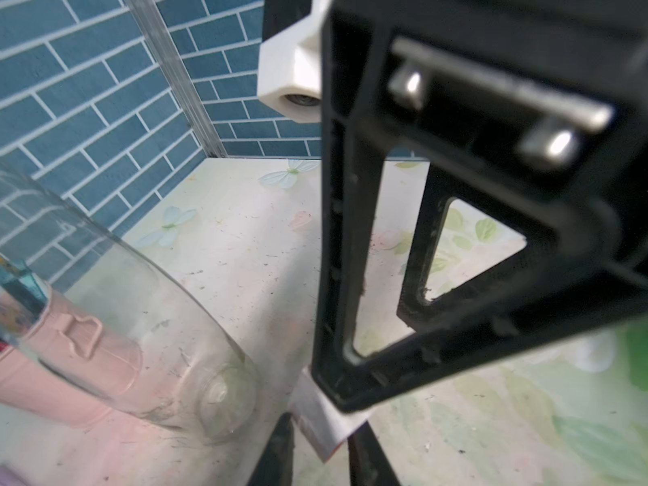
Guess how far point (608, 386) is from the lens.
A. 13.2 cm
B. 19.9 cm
B
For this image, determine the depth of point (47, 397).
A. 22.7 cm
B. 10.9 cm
A
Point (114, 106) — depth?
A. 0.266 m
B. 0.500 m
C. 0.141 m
B
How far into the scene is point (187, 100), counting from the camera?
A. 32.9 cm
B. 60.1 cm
B
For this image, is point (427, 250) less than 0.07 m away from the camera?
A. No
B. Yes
A
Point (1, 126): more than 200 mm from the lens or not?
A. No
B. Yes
B
